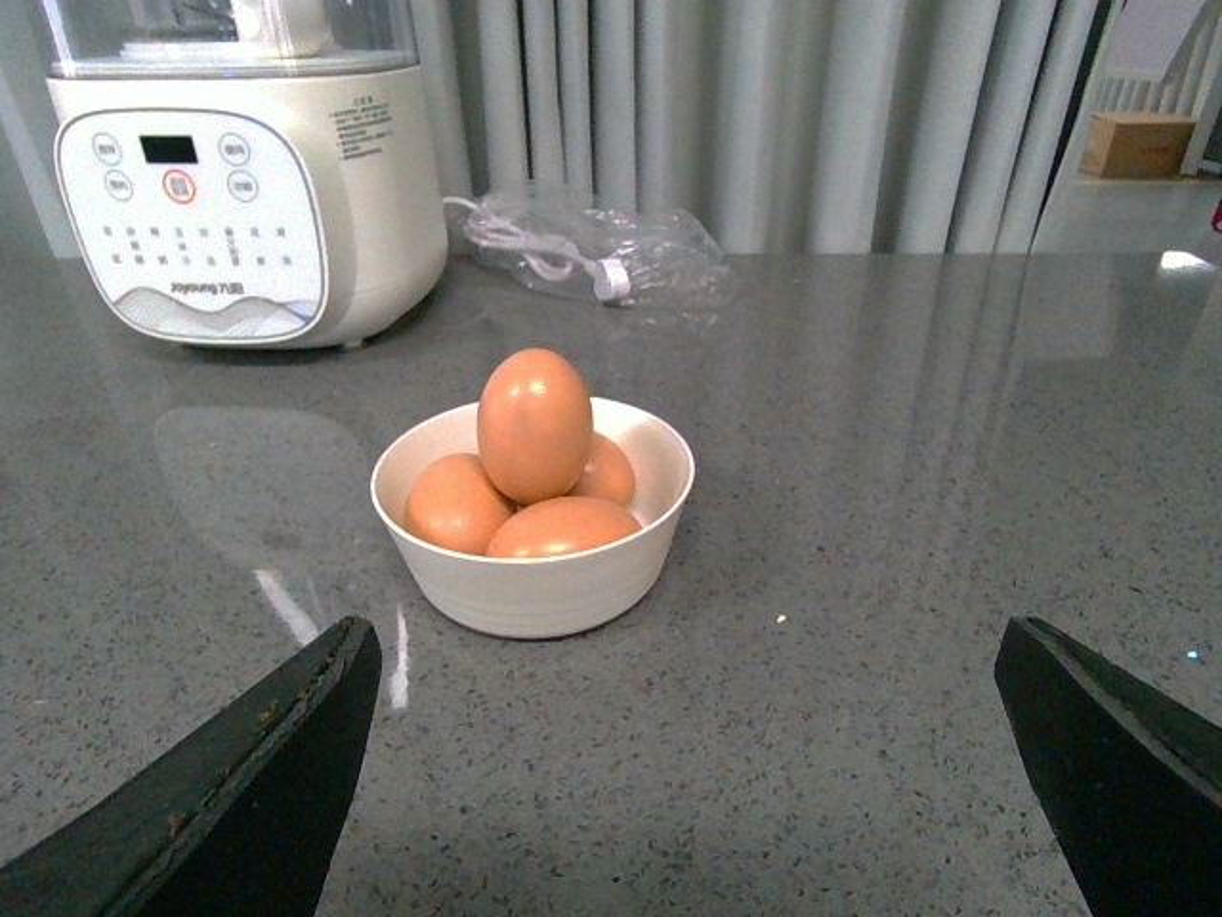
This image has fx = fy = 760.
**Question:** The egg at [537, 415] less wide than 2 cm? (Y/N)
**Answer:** N.

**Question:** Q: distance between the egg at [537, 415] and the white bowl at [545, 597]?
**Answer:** 6.1 cm.

